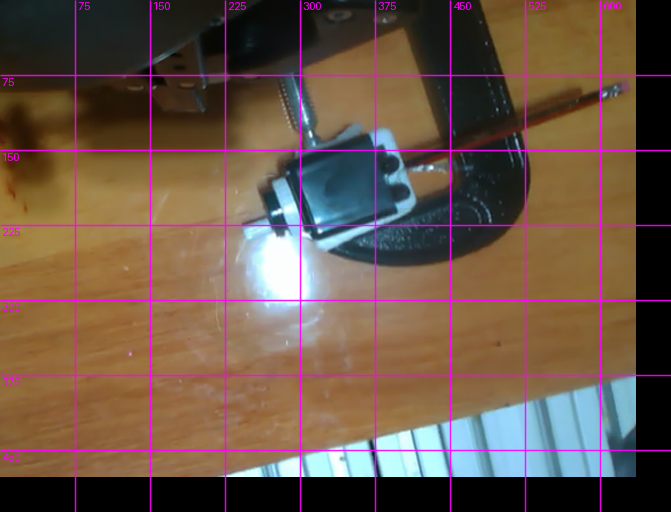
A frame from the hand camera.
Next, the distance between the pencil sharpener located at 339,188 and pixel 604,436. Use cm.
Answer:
Approximately 26.1 cm.
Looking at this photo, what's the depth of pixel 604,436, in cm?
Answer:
Approximately 41.1 cm.
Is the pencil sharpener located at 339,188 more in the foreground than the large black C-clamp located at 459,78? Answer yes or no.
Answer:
Yes.
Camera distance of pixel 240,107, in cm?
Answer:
Approximately 37.8 cm.
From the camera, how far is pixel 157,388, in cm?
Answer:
Approximately 37.9 cm.
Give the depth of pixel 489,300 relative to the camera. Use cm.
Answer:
Approximately 39.7 cm.
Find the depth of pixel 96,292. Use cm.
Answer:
Approximately 37.3 cm.
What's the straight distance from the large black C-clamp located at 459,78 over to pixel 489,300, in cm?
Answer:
Approximately 14.2 cm.
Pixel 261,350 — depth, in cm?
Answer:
Approximately 38.4 cm.
